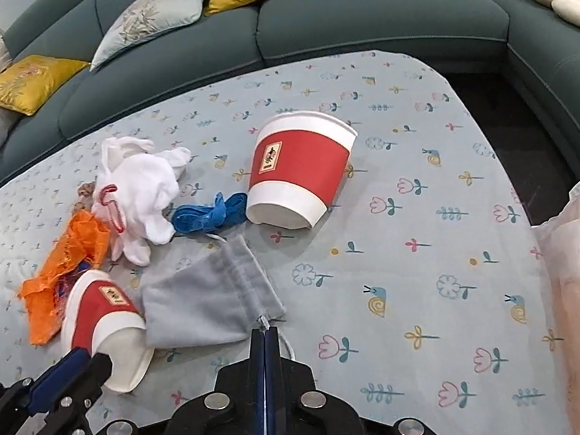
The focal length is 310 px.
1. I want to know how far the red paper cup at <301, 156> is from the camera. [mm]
About 210 millimeters
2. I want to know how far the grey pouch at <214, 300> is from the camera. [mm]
About 214 millimeters
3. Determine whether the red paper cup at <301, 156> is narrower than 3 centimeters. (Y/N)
N
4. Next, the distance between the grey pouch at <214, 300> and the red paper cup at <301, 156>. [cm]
About 11.7 centimeters
